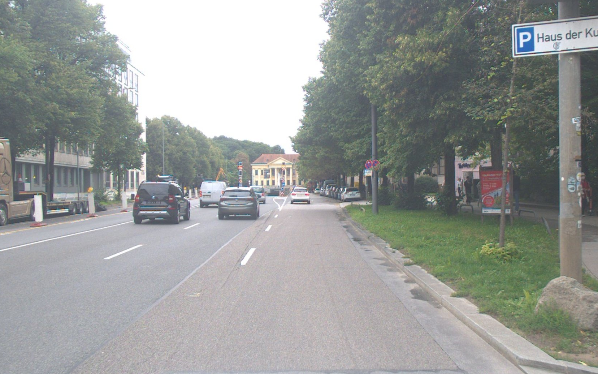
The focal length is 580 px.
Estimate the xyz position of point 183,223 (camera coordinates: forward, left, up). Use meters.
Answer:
(24.73, 4.86, -1.46)

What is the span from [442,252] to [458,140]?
390 cm

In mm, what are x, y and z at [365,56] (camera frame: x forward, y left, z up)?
(24021, -2745, 5139)

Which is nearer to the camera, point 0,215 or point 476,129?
point 476,129

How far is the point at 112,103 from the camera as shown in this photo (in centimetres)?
4486

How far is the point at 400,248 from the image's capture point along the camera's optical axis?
523 inches

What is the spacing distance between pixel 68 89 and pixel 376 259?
30.0 meters

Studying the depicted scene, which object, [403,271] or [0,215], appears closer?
[403,271]

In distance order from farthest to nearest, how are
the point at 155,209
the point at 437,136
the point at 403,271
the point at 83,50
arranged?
the point at 83,50, the point at 155,209, the point at 437,136, the point at 403,271

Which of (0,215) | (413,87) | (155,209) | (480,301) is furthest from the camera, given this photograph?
(0,215)

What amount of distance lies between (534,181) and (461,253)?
25.9 meters

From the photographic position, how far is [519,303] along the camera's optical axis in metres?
6.56

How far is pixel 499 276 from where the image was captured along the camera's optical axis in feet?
27.8

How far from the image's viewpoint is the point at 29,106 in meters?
30.5

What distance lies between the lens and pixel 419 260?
10.7 metres

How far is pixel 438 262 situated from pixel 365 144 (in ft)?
60.3

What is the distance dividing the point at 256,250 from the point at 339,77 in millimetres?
11968

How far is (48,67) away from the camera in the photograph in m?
37.8

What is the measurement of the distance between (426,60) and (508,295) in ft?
26.1

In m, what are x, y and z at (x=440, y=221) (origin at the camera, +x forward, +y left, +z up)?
(19.38, -4.71, -1.10)

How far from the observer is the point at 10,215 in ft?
88.1

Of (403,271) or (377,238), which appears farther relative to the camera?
(377,238)

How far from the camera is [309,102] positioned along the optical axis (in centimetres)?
3334
